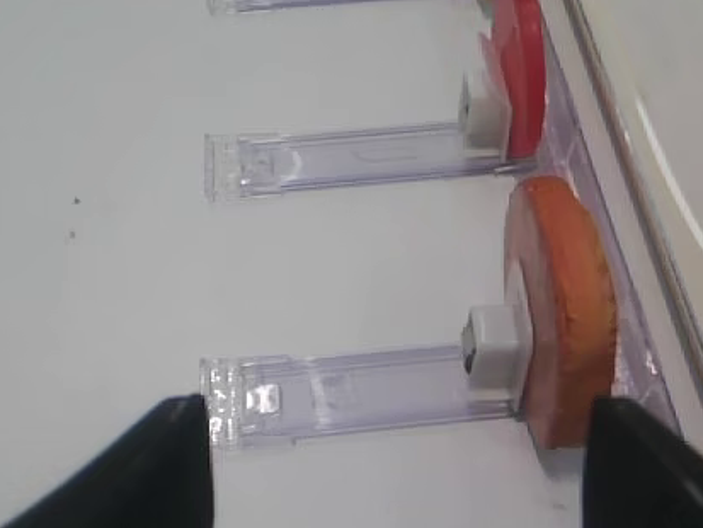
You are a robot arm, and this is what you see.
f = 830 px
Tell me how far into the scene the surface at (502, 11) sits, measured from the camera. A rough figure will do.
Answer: 37 centimetres
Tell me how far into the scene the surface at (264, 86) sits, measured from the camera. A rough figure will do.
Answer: 44 centimetres
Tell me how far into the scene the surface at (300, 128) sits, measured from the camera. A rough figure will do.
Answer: 42 centimetres
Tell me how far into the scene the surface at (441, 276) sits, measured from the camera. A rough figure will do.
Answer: 37 centimetres
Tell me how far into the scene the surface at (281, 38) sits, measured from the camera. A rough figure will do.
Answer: 46 centimetres
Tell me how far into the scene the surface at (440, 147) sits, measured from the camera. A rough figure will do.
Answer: 41 centimetres
